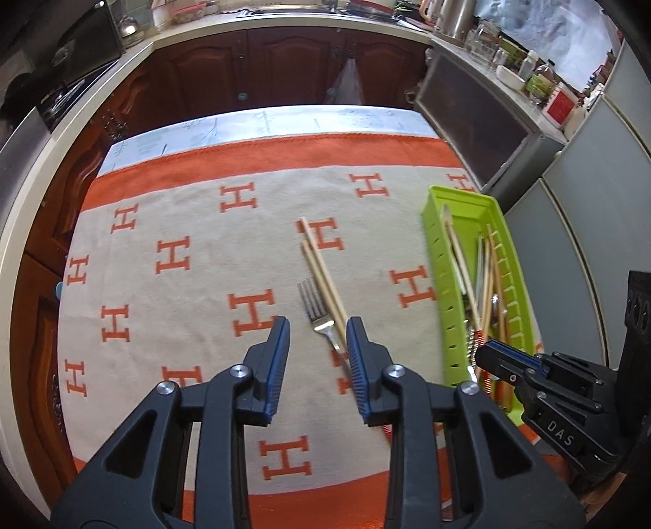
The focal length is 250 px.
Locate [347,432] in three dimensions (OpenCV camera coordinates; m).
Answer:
(0.027, 0.167, 0.192)

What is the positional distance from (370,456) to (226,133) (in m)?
0.484

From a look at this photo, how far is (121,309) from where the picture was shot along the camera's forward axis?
0.218 m

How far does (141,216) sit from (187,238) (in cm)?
9.1

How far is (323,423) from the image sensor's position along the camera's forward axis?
0.195 meters

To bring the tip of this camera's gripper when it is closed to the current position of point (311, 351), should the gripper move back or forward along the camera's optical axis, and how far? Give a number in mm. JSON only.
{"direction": "forward", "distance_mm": 96}

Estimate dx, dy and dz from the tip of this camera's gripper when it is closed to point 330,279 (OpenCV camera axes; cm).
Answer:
(1.2, -1.0, 12.8)

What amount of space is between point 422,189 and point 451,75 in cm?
74.6

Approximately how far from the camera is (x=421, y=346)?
236 mm

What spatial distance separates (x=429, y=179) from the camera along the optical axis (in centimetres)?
34.9

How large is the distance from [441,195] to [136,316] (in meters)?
0.395

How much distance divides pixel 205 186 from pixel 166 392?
29.5cm

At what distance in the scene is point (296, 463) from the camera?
0.173 meters

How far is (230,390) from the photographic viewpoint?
69 mm

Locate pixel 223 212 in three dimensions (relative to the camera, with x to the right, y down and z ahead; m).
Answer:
(-0.116, -0.052, 0.287)

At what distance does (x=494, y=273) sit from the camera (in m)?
0.266

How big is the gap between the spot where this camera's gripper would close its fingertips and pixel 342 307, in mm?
117

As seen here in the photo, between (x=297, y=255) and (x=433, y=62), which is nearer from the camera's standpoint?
(x=297, y=255)

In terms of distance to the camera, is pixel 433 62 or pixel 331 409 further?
pixel 433 62

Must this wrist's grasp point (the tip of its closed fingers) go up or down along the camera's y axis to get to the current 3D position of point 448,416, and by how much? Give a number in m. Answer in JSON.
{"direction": "down", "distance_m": 0.017}

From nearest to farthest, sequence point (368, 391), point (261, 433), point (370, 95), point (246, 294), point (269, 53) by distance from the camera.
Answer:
1. point (368, 391)
2. point (261, 433)
3. point (246, 294)
4. point (269, 53)
5. point (370, 95)

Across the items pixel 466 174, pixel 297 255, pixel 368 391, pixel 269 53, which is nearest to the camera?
pixel 368 391

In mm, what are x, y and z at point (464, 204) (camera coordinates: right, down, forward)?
(201, -71, 299)

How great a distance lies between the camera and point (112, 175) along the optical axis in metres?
0.302

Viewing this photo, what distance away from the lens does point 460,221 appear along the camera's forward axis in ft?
1.035

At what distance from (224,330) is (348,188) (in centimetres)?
22.9

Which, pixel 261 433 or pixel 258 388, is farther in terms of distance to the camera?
pixel 261 433
